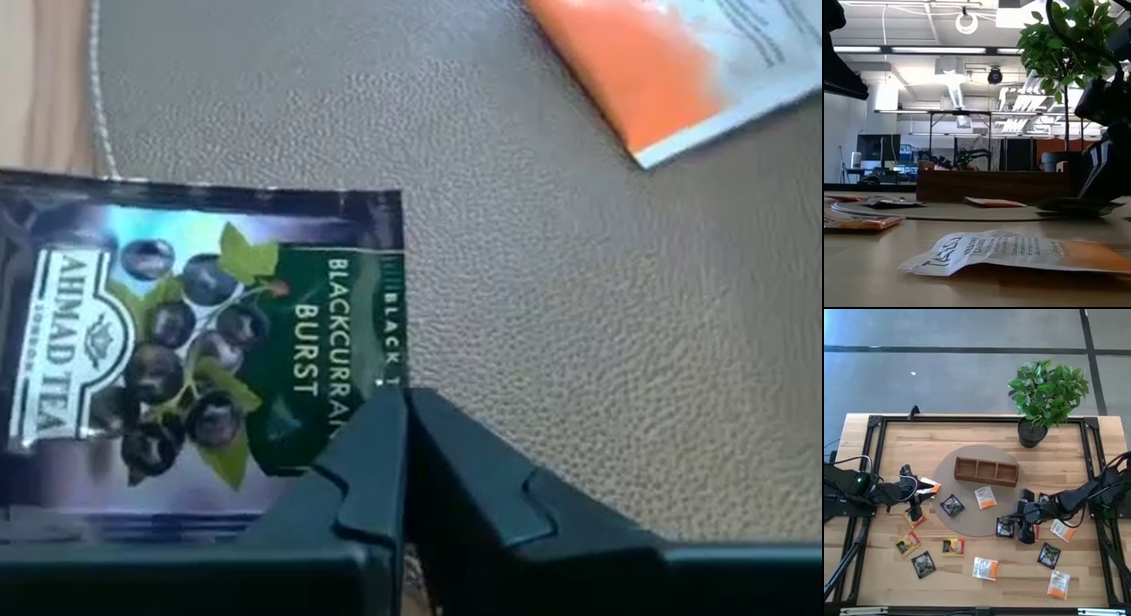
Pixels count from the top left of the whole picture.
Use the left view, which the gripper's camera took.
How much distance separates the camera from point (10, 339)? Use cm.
About 10 cm.

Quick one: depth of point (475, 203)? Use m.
About 0.13 m.

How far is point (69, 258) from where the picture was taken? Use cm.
About 11 cm.

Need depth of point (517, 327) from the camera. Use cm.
About 12 cm.

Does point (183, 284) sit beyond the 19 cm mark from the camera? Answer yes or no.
No.

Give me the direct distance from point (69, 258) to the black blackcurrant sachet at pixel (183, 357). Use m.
About 0.03 m.

